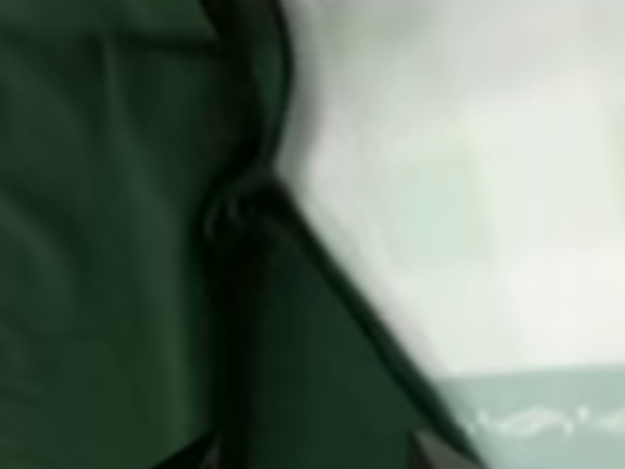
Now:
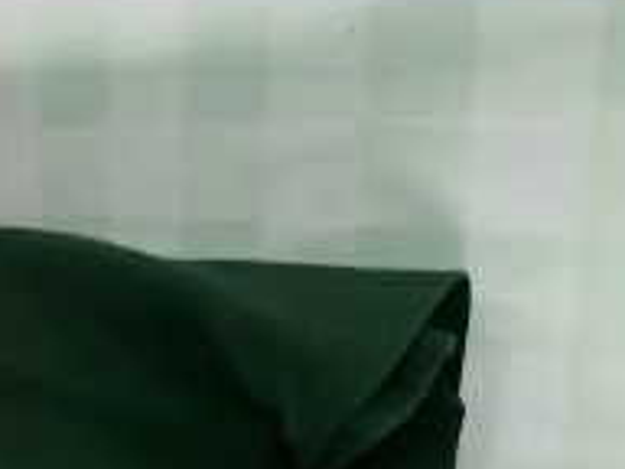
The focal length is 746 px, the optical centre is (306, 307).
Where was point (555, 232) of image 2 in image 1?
out of view
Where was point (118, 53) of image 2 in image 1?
out of view
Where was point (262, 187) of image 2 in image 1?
out of view
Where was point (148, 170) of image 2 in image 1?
out of view
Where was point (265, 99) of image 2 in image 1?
out of view
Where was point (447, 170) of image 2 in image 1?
out of view
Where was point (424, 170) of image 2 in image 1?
out of view
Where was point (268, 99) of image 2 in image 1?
out of view
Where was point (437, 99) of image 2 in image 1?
out of view
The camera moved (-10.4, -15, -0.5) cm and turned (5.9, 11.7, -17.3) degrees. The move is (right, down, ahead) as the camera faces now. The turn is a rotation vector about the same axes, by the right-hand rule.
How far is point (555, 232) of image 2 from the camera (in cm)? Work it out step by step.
In image 1: out of view, so can't triangulate
Estimated depth ≈ 25.5 cm
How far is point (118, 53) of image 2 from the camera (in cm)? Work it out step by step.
In image 1: out of view, so can't triangulate
Estimated depth ≈ 32.5 cm
